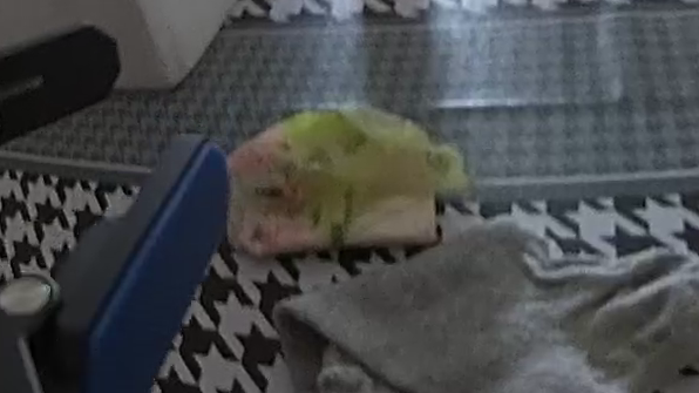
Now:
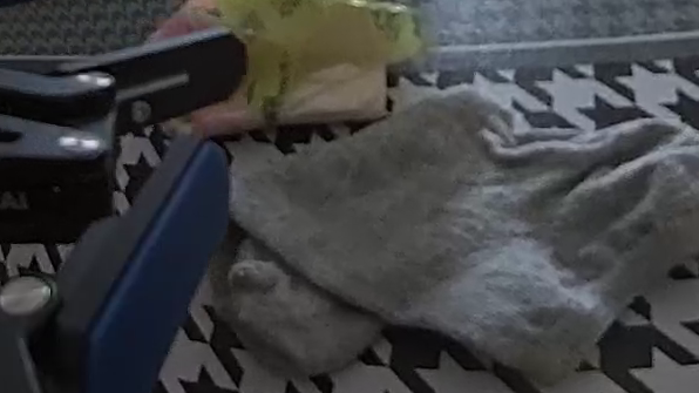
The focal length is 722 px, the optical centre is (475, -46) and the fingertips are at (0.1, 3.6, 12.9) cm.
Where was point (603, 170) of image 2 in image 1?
[626, 291]
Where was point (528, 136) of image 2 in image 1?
[562, 261]
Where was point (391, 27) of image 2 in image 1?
[441, 164]
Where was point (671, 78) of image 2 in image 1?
[679, 210]
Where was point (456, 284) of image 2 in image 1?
[509, 383]
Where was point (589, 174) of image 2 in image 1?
[614, 293]
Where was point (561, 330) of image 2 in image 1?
out of view
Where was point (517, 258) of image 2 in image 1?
[559, 362]
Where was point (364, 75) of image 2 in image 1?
[417, 205]
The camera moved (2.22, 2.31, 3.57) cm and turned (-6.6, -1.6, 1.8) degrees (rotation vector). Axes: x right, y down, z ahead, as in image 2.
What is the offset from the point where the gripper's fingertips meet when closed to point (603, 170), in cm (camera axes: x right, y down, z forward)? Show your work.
Match in image 1: (626, 291)
Lens distortion: too large to triangulate
Estimated depth ≈ 17.0 cm
Right of the camera ≈ 3.1 cm
Down from the camera ≈ 5.3 cm
Offset = (right, down, depth) - fingertips = (3.1, 5.3, 17.0) - (0.1, 3.6, 12.9) = (3.0, 1.7, 4.1) cm
Is that point where the fingertips would close? no
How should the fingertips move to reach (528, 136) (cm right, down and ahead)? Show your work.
Match in image 1: (562, 261)
Lens distortion: too large to triangulate
Estimated depth ≈ 18.6 cm
Right of the camera = (x - centre x) · depth / focal length = (528 - 475) · 18.6 / 722 = 1.4 cm
Down from the camera = (y - centre y) · depth / focal length = (136 - (-46)) · 18.6 / 722 = 4.7 cm
Offset = (right, down, depth) - fingertips = (1.4, 4.7, 18.6) - (0.1, 3.6, 12.9) = (1.3, 1.1, 5.7) cm
Is that point where the fingertips would close? no
